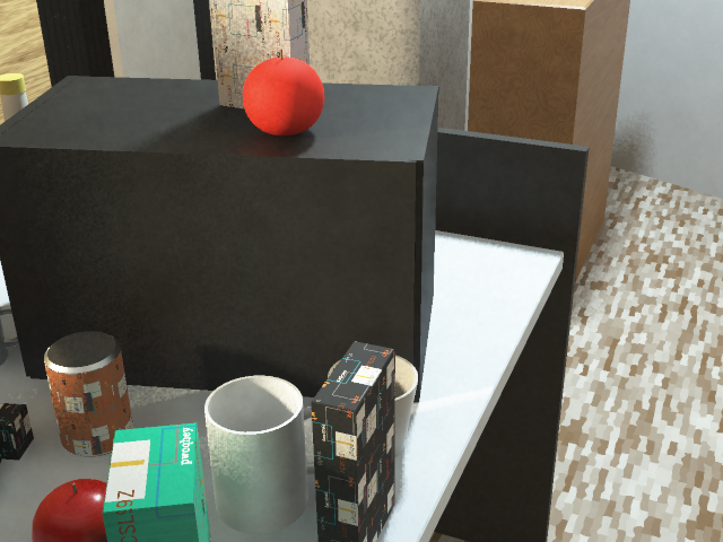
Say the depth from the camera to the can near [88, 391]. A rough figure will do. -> 92cm
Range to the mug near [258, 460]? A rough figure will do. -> 82cm
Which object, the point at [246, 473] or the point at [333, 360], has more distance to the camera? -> the point at [333, 360]
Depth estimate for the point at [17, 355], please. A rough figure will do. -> 113cm
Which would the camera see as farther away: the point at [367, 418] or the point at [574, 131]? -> the point at [574, 131]
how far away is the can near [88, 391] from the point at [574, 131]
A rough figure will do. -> 148cm
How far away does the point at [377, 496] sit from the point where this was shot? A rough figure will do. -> 83cm
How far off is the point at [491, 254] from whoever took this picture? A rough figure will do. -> 134cm
